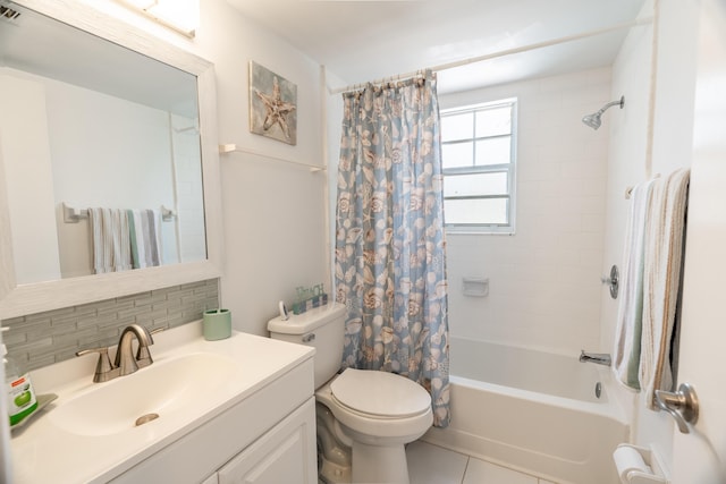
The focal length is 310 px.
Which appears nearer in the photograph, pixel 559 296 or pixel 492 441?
pixel 492 441

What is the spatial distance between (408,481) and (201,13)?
91.3 inches

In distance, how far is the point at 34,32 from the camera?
87cm

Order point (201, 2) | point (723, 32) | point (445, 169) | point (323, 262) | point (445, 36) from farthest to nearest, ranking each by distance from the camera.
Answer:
1. point (445, 169)
2. point (323, 262)
3. point (445, 36)
4. point (201, 2)
5. point (723, 32)

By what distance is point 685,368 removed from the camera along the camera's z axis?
2.05 ft

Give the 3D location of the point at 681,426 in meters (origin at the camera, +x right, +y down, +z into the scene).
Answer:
(0.62, 0.36, 0.61)

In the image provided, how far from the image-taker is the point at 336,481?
159 centimetres

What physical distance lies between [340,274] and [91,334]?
3.97ft

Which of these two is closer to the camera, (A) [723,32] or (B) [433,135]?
(A) [723,32]

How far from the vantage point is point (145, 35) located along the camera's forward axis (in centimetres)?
108

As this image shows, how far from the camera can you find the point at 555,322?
226 cm

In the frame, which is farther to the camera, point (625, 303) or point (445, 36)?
point (445, 36)

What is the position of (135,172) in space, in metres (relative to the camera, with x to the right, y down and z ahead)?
(-0.78, -0.24, 1.08)

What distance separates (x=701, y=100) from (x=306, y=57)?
5.88 ft

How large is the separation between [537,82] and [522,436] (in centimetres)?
226

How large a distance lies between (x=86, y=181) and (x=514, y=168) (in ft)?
8.04

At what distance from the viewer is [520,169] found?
7.58 feet

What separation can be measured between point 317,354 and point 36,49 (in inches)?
58.1

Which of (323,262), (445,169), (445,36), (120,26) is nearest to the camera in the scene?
(120,26)

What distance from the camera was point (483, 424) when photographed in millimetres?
1747

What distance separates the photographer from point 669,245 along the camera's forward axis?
2.77 ft

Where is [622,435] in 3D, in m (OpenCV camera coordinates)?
(1.18, 0.88, 1.42)

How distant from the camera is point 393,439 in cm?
137
